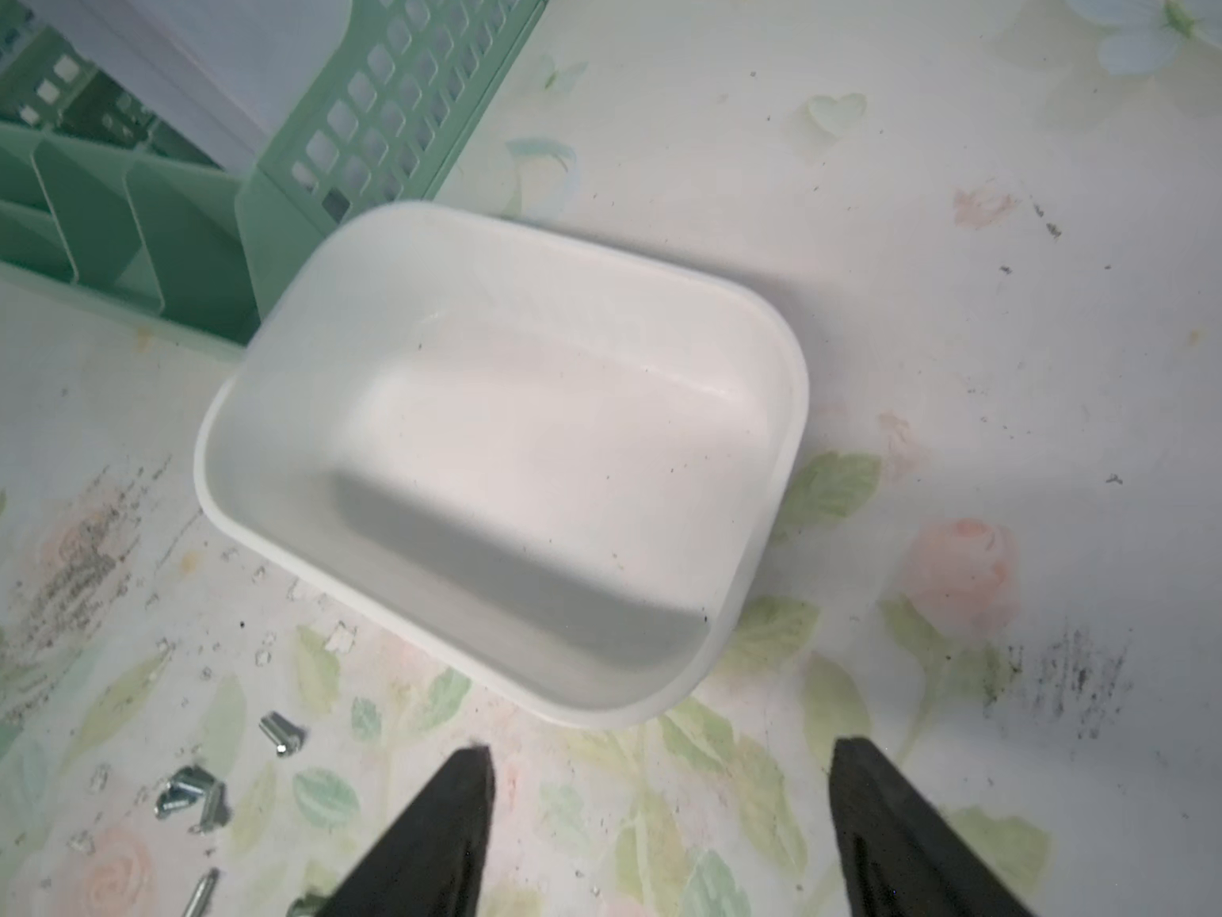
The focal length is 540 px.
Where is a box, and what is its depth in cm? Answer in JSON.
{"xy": [539, 459], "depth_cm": 27.9}
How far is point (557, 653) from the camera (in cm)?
24.6
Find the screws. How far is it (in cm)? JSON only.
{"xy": [198, 792], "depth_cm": 24.8}
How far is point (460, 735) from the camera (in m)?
0.24
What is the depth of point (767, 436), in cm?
25.6
